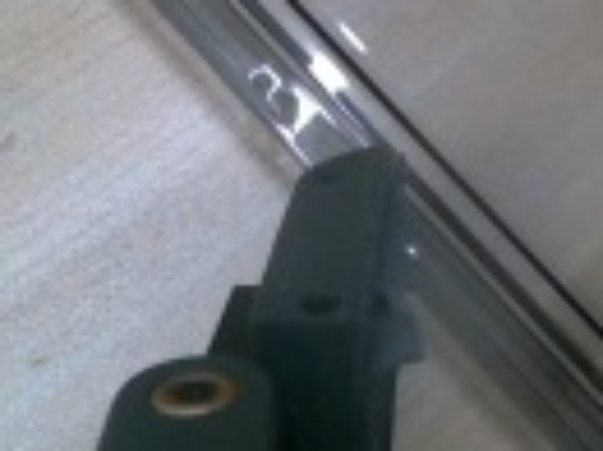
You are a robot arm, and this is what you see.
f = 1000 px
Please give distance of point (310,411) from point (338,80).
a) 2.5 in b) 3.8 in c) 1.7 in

a

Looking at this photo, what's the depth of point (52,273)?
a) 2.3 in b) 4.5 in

b

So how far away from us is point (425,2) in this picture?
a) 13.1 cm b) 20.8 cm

a

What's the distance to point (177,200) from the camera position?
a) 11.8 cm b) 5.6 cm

a

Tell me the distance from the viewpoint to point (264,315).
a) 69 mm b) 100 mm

a

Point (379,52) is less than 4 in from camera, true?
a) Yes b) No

b

